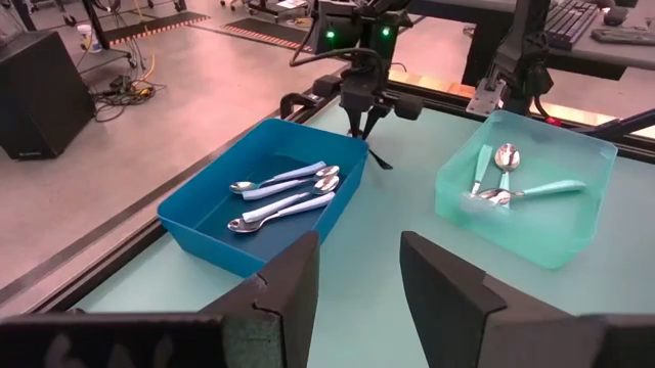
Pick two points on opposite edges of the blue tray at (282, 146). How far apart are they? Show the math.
Physical size ≈ 27.2 cm
Edges: (198, 256), (348, 137)
Size in pixels = √((348 − 198)² + (256 − 137)²) = 191 px
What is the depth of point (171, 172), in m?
1.985
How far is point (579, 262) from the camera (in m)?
0.416
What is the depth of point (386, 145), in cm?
61.3
